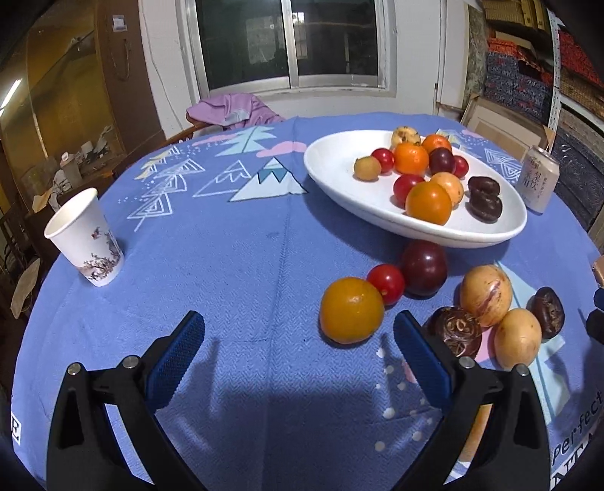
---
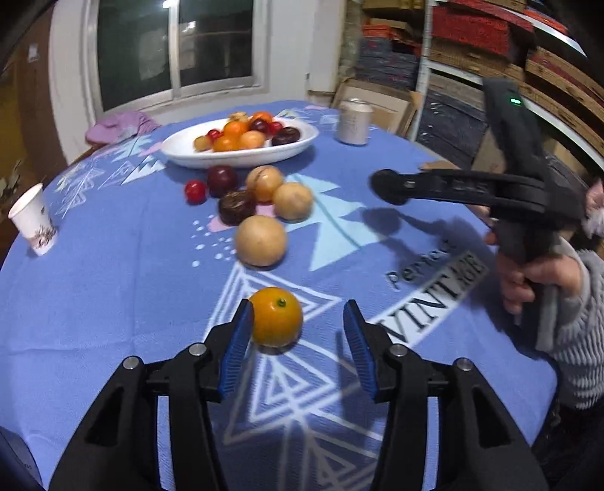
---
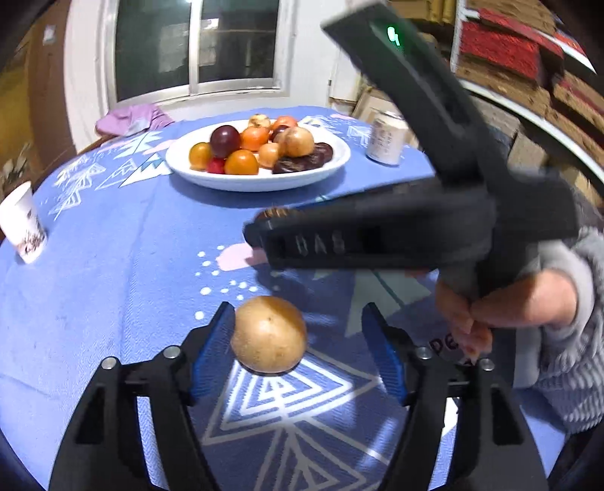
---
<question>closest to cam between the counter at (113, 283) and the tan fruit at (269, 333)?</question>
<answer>The tan fruit</answer>
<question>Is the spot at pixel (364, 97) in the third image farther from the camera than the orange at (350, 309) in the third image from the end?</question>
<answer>Yes</answer>
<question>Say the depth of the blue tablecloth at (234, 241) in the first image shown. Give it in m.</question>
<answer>0.205m</answer>
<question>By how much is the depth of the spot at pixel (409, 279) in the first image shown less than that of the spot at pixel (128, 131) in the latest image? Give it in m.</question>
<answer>0.605m</answer>
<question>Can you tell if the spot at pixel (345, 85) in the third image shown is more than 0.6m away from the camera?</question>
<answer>Yes</answer>
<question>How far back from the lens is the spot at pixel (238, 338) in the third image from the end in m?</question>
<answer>0.140m</answer>
